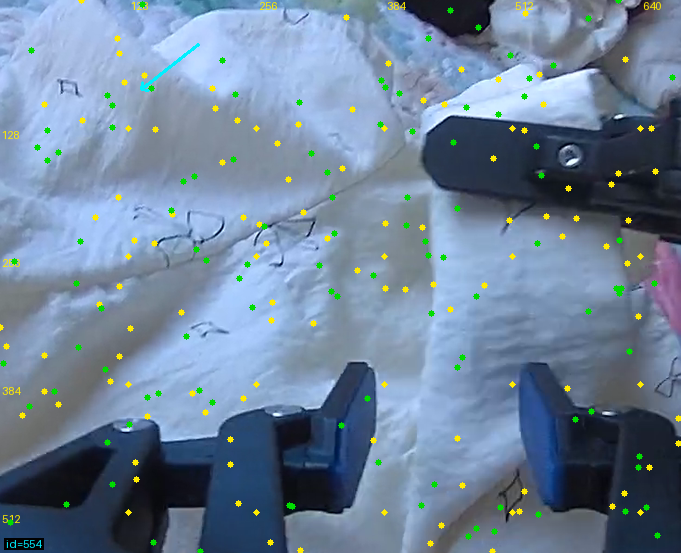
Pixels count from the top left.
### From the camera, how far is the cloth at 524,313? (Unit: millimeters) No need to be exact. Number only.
155

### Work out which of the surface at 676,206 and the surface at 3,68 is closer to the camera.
surface at 676,206

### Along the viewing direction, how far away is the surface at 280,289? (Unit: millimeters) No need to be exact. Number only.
241

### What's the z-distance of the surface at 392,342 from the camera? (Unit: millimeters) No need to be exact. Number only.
262

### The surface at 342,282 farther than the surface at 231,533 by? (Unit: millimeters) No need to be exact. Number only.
191

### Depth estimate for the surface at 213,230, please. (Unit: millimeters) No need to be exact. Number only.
245

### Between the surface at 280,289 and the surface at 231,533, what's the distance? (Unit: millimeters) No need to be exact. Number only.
171

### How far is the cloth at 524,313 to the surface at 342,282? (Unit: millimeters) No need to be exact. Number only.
115

